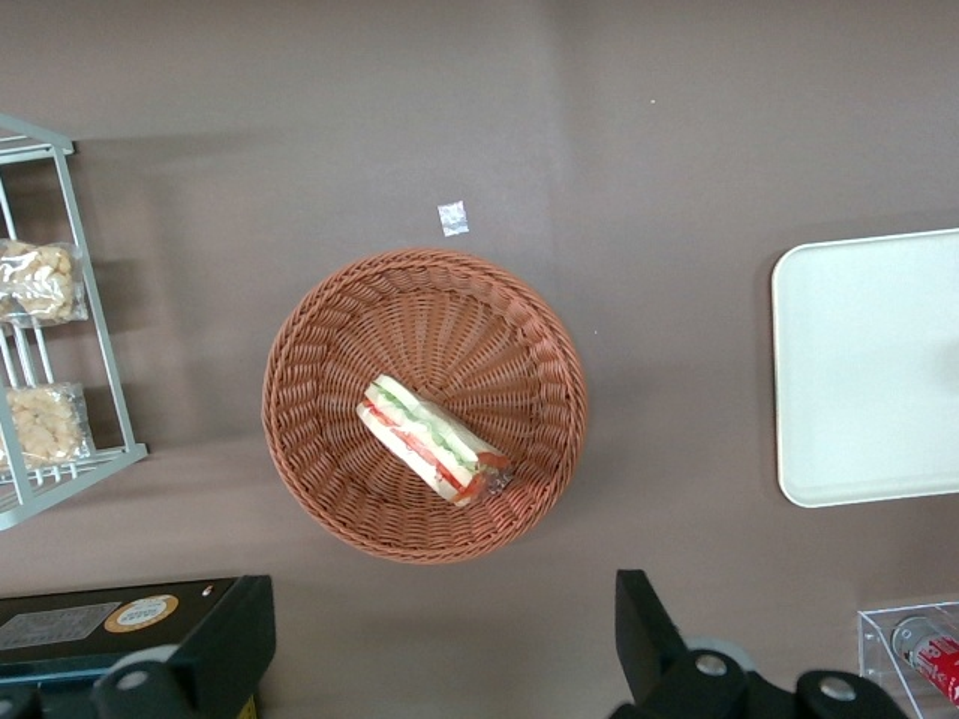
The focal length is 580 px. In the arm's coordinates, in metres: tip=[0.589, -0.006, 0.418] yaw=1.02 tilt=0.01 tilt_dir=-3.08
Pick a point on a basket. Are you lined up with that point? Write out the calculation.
Basket: pixel (441, 321)
Going straight down, the gripper lands at: (472, 357)
Gap right in the image ≈ -0.030 m
Gap up in the image ≈ 0.035 m
Image right, in the arm's axes = (cos(yaw), sin(yaw)) = (cos(1.02), sin(1.02)) = (0.523, 0.852)
Image up, in the arm's axes = (-sin(yaw), cos(yaw)) = (-0.852, 0.523)
Move = gap right * image right + gap up * image up = -0.030 * (0.523, 0.852) + 0.035 * (-0.852, 0.523) = (-0.046, -0.007) m
New position = tip + move = (0.589, -0.006) + (-0.046, -0.007) = (0.543, -0.013) m
Length of the move = sqrt((-0.046)^2 + (-0.007)^2) = 0.047 m
Lined up (within 0.02 m)? 0.047 >= 0.02, so no
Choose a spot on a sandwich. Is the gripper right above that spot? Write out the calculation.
Sandwich: pixel (460, 465)
Going straight down, the gripper lands at: (472, 357)
Gap right in the image ≈ -0.008 m
Gap up in the image ≈ -0.074 m
Image right, in the arm's axes = (cos(yaw), sin(yaw)) = (cos(1.02), sin(1.02)) = (0.523, 0.852)
Image up, in the arm's axes = (-sin(yaw), cos(yaw)) = (-0.852, 0.523)
Move = gap right * image right + gap up * image up = -0.008 * (0.523, 0.852) + (-0.074) * (-0.852, 0.523) = (0.059, -0.046) m
New position = tip + move = (0.589, -0.006) + (0.059, -0.046) = (0.648, -0.052) m
Length of the move = sqrt(0.059^2 + (-0.046)^2) = 0.075 m
Lined up (within 0.02 m)? 0.075 >= 0.02, so no
